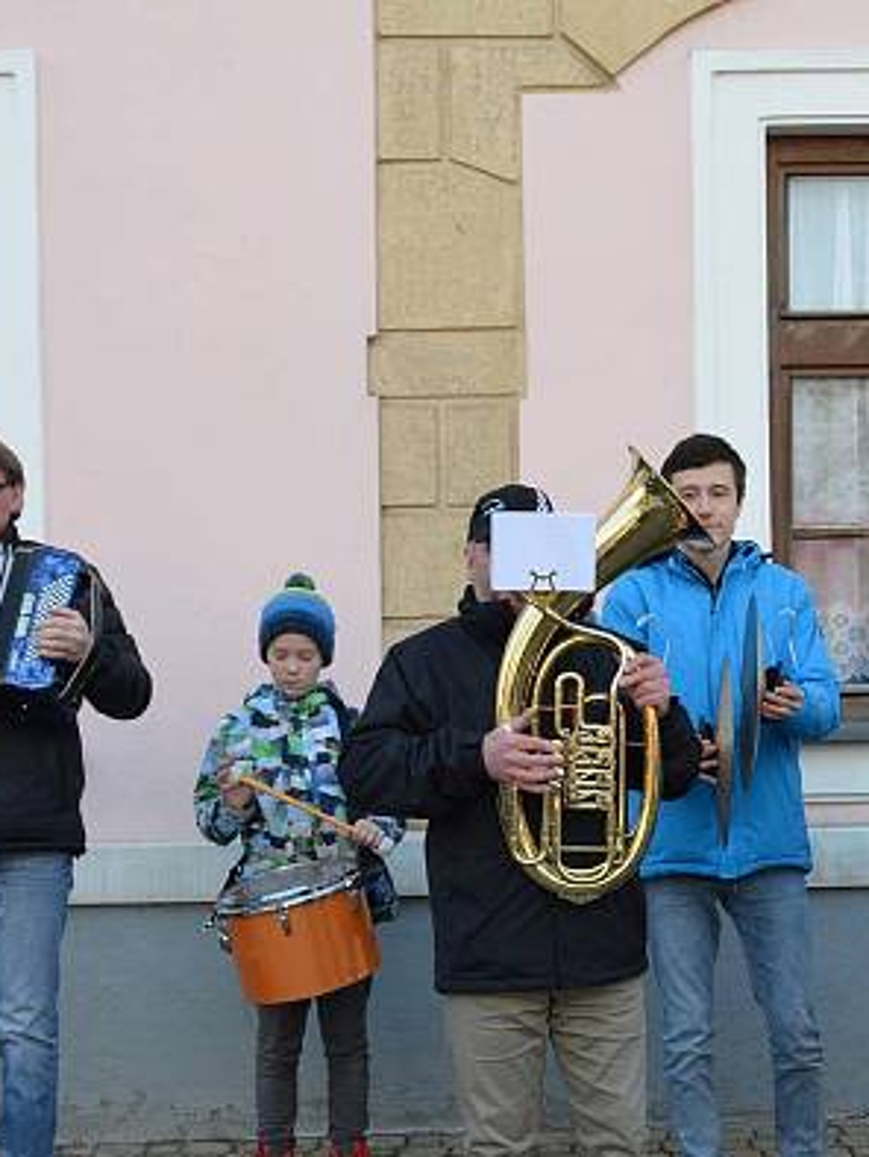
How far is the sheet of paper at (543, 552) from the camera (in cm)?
486.7
